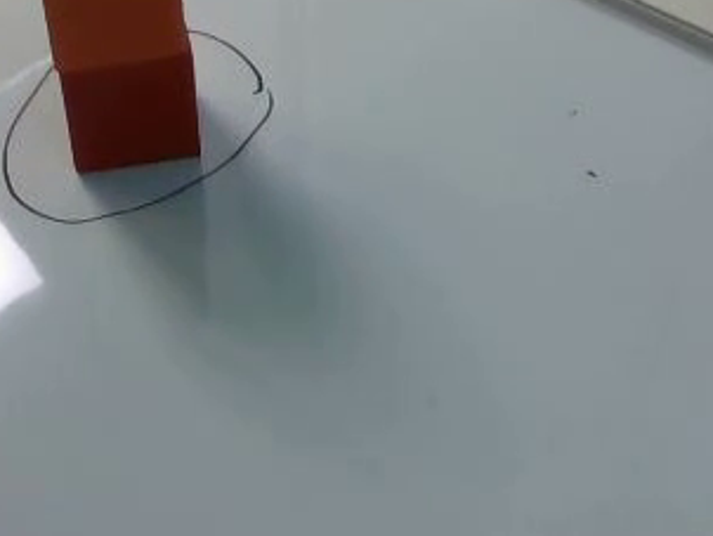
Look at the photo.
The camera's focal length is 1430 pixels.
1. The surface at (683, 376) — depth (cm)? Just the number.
49.4
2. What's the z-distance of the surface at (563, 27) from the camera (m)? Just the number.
0.640
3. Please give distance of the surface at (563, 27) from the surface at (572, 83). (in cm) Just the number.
4.0
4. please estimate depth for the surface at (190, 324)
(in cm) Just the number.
50.4
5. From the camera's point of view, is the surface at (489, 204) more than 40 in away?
No.
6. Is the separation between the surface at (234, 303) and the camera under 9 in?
No.
